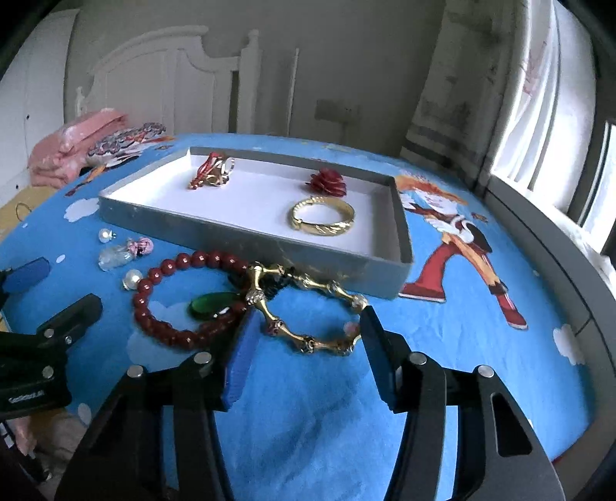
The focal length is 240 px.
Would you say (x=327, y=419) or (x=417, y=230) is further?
(x=417, y=230)

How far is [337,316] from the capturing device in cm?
14.2

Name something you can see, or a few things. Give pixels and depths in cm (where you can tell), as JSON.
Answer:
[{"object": "gold bangle", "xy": [321, 219]}, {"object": "gold link bracelet", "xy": [308, 339]}, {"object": "grey tray", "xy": [246, 233], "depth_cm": 14.6}, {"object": "red flower", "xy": [327, 180], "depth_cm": 25.3}, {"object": "red bead bracelet", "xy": [169, 328]}, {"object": "green pendant", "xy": [208, 304], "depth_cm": 13.1}]

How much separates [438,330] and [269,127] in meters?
1.018

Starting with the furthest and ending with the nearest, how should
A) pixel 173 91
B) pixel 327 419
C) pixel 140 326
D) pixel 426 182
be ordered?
1. pixel 173 91
2. pixel 426 182
3. pixel 140 326
4. pixel 327 419

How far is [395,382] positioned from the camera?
0.209 feet

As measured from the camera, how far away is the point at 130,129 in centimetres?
71.3

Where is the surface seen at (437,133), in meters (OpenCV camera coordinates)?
(0.378, -0.358, 0.562)

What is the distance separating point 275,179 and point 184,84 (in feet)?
3.395

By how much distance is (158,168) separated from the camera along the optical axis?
0.249 m

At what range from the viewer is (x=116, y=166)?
326 millimetres

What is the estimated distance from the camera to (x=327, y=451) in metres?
0.078

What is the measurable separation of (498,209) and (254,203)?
44.1 cm

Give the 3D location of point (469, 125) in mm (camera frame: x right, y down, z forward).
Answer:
(459, -372, 494)

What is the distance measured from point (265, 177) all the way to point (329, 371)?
25.0 cm

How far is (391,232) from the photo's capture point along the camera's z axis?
205 mm

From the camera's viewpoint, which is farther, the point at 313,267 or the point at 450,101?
the point at 450,101

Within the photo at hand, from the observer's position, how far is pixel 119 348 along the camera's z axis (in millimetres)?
97
